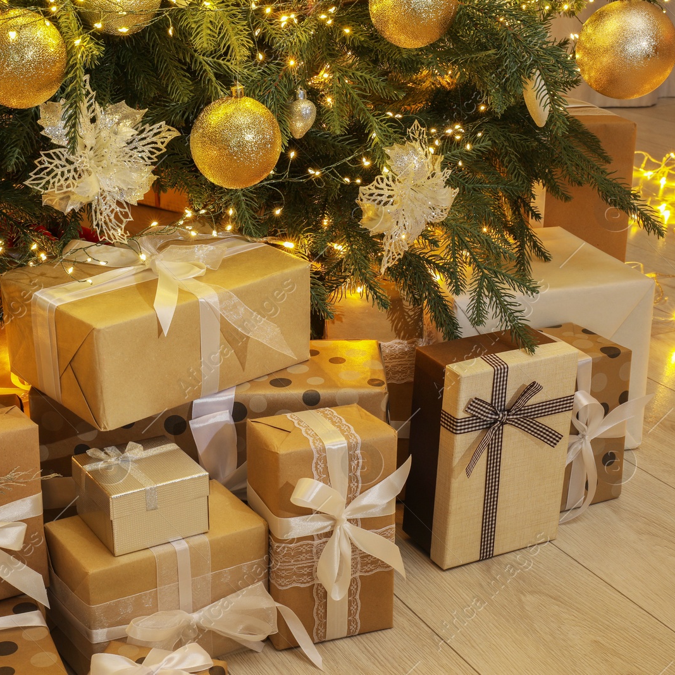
distance from the black and white checkered ribbon at (494, 435) to the gift box at (218, 416) is roughly 25 centimetres
distance from the brown gift box at (134, 341) to the white poinsettia ornament at (99, 161) is roughly 16 centimetres
distance from the spot at pixel (616, 542) to the spot at pixel (325, 381) is roughly 31 centimetres
distance from the spot at pixel (61, 33) to the spot at pixel (212, 439) is roughly 39 centimetres
The z-distance from the camera to the gift box at (218, 416) is 134 centimetres.
The camera depth at the white poinsettia ornament at (99, 161) is 128 centimetres.
